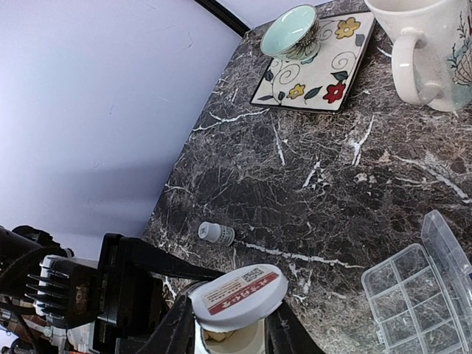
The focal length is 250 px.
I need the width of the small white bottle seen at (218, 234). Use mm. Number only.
28
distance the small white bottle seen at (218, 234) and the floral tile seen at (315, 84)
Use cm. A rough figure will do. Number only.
27
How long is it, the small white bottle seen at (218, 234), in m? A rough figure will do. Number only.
0.05
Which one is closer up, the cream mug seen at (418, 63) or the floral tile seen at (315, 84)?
cream mug
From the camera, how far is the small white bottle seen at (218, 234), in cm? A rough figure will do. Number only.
36
